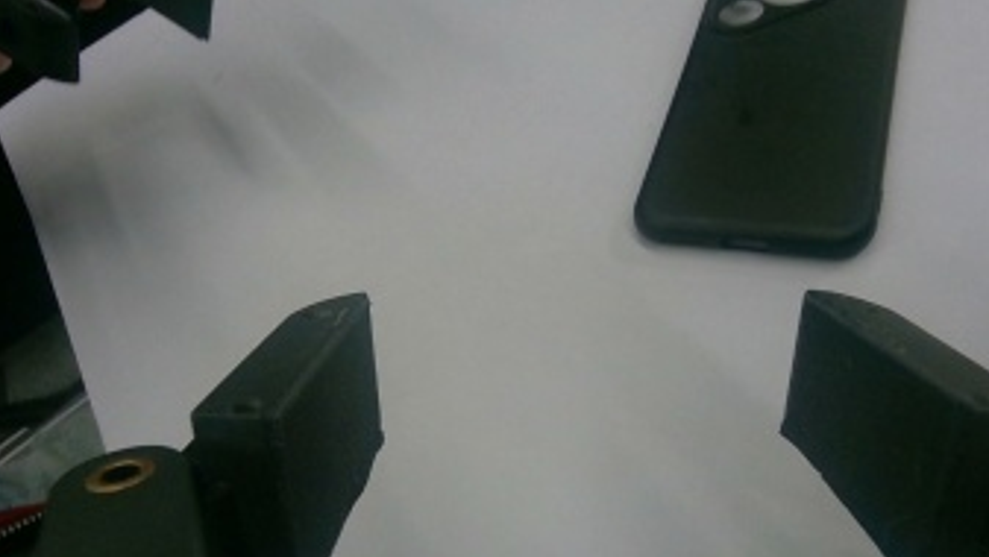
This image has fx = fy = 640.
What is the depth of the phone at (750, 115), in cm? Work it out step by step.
True size ≈ 7.6 cm
Endpoints: (671, 106), (886, 133)
Size in pixels = √((886 − 671)² + (133 − 106)²) = 217 px
Distance = focal length × true size / size in pixels = 640 × 7.6 / 217 = 22.4 cm
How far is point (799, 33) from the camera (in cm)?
24.4
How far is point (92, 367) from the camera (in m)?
0.28
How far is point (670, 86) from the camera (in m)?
0.26
